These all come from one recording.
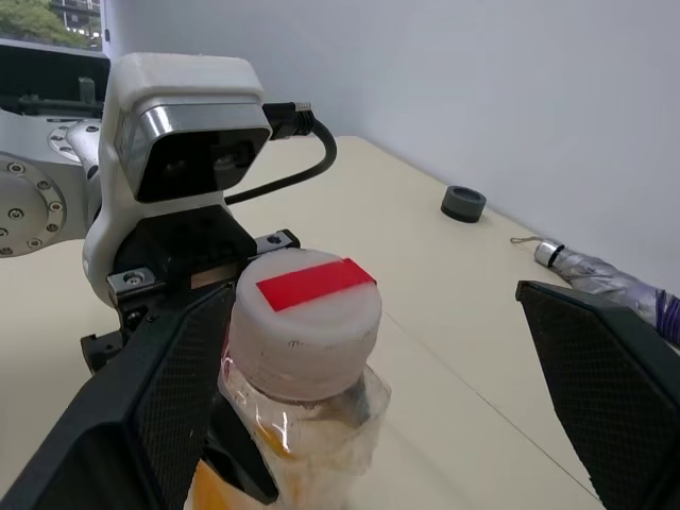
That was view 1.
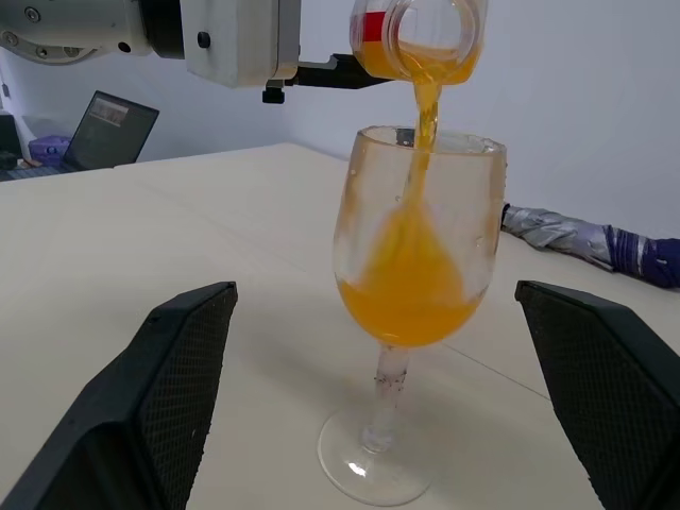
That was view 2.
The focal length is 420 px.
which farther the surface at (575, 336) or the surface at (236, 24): the surface at (236, 24)
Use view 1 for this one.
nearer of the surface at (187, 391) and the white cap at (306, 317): the surface at (187, 391)
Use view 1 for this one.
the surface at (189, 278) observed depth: 154 millimeters
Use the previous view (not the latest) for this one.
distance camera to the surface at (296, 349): 107 millimeters
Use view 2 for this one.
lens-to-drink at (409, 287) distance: 165 millimeters
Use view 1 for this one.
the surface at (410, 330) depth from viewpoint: 399 millimeters
